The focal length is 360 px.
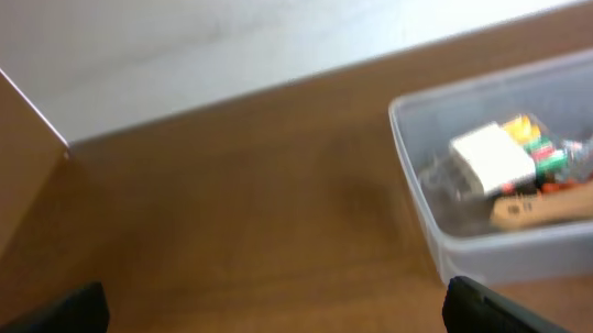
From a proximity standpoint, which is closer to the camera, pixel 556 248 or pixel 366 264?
pixel 556 248

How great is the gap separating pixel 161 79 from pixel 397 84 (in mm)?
419

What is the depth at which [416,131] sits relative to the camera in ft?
1.344

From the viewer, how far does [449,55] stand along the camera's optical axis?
0.588m

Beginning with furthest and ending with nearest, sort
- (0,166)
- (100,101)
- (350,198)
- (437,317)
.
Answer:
(100,101) > (0,166) > (350,198) > (437,317)

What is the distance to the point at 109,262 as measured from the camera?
47.5 centimetres

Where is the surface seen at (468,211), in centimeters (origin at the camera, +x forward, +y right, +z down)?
(38.7, 18.2, 4.8)

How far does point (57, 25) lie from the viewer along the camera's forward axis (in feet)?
1.897

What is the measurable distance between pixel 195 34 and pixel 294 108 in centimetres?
21.0

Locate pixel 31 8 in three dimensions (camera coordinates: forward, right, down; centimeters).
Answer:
(55.8, -43.2, -25.8)

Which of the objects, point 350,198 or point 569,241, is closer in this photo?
point 569,241

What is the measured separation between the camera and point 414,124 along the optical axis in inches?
15.86

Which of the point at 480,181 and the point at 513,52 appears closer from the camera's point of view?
the point at 480,181

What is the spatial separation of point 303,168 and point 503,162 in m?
0.239

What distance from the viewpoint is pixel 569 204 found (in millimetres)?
321

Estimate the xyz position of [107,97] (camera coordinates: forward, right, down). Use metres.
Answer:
(0.674, -0.367, -0.135)

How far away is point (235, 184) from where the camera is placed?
515 millimetres

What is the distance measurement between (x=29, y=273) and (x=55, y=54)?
376 mm

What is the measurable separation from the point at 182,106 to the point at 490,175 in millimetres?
549

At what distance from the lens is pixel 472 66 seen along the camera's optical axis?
551 millimetres

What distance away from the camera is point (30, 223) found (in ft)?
1.922

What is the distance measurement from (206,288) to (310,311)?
5.05 inches

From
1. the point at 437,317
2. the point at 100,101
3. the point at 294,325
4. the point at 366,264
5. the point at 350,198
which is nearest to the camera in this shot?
the point at 437,317
